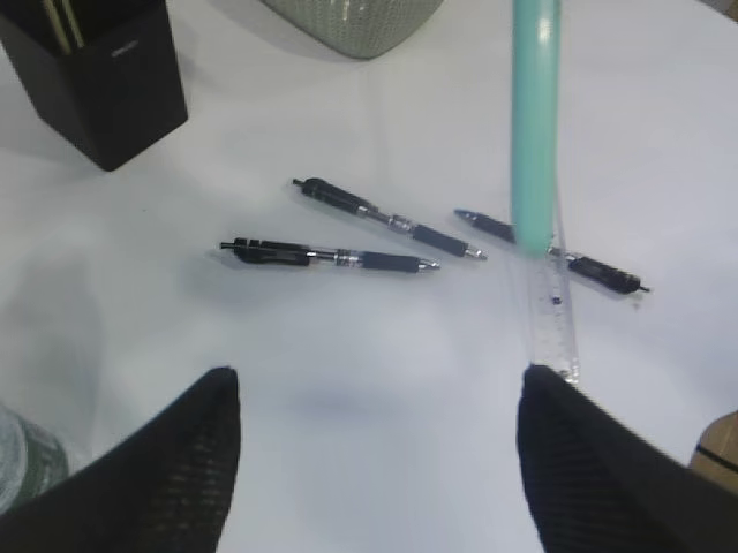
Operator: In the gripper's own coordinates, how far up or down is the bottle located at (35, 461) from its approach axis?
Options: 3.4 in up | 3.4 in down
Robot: 3.4 in down
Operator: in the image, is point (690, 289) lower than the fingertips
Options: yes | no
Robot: no
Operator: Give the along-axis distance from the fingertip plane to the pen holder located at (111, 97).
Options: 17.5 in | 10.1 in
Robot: 10.1 in
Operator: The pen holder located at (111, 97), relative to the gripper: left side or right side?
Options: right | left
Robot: left
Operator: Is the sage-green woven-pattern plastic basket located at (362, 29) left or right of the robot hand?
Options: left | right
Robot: left
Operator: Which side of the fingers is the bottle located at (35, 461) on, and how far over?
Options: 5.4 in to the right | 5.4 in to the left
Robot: 5.4 in to the left
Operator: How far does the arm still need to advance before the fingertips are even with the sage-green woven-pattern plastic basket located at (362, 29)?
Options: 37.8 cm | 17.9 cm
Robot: 37.8 cm
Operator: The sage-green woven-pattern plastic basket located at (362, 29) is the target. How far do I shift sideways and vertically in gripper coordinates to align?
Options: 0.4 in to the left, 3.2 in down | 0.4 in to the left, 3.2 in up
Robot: 0.4 in to the left, 3.2 in up
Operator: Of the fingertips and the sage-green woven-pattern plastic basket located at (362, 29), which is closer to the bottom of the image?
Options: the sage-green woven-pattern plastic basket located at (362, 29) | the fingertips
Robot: the fingertips
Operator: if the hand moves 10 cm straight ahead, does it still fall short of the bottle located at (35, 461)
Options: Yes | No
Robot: No
